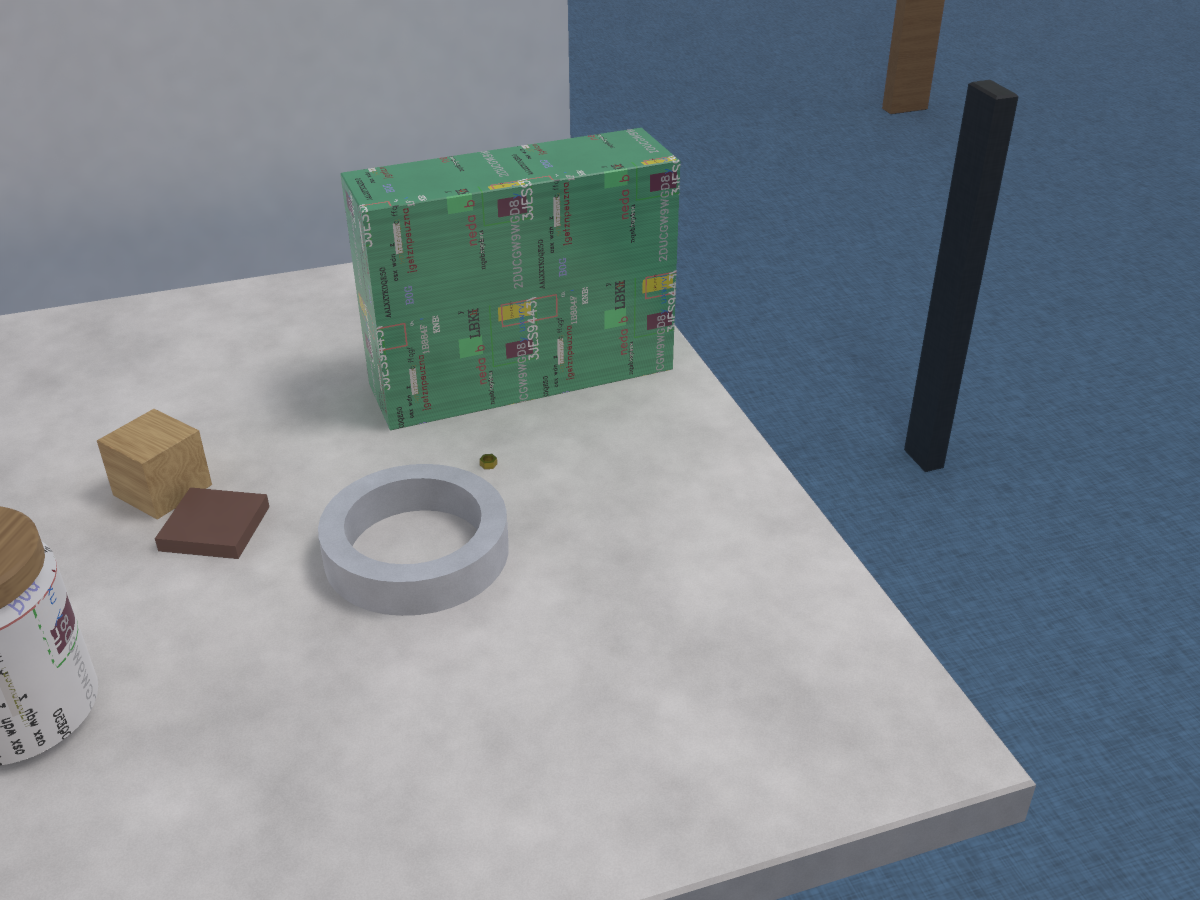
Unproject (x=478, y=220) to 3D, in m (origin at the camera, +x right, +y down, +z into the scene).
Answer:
(-0.073, -0.138, 0.724)

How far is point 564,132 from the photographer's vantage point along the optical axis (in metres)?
1.094

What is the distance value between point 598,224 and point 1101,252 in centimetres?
262.6

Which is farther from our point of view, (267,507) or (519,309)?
(519,309)

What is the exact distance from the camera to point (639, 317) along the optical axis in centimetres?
80.7

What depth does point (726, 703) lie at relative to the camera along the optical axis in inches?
23.29

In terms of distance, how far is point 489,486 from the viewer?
0.695 meters

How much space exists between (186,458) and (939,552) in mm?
1625

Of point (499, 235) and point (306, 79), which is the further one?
point (306, 79)

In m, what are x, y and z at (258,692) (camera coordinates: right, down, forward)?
(-0.170, 0.120, 0.599)

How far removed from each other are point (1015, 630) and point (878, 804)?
150.4 cm

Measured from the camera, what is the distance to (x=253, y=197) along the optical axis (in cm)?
103.4

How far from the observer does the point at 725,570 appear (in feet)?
2.202

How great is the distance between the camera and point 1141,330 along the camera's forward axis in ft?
8.906

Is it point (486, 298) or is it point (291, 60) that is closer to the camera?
point (486, 298)

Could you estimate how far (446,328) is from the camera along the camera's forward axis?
757 mm

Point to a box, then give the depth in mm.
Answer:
(514, 272), 753 mm

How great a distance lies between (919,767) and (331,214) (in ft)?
2.391
